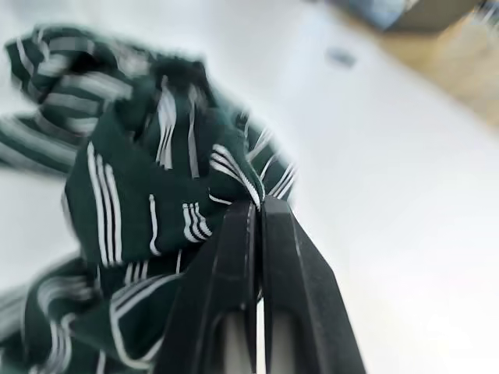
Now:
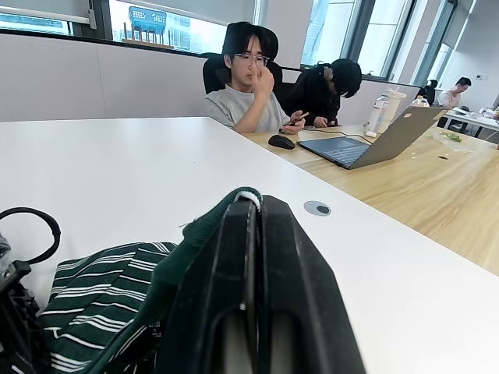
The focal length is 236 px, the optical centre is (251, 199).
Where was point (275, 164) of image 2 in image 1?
[297, 14]
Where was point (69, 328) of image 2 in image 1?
moved
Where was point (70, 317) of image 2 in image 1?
moved
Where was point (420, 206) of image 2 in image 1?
[458, 90]
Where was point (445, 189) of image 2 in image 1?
[486, 83]
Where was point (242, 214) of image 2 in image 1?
on the gripper
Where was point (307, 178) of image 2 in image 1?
[335, 35]
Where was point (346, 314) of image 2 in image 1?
on the gripper
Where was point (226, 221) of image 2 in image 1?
on the gripper
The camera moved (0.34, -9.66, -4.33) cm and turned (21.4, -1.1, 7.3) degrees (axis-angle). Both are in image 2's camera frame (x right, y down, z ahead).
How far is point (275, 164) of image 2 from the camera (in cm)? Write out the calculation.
Same point in image 1: (297, 14)
Lens distortion: small
With the camera's turn undone = (297, 14) rotated by (-21.4, 1.1, -7.3) degrees = (278, 124)
Shift in y = 124 − 164 = -40 px
Pixels from centre = 124 − 199 = -75 px
Depth = (focal length × move down − pixels from centre × move ahead) ÷ shift = (236 × (-9.66) − (-75) × (-4.33)) ÷ (-40) = (-2279.76 − 324.75) ÷ (-40) = -2604.51 ÷ (-40) = 65.1 cm
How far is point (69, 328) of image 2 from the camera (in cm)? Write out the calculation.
Same point in image 1: it moved, so can't triangulate
Depth by eye ≈ 21.2 cm
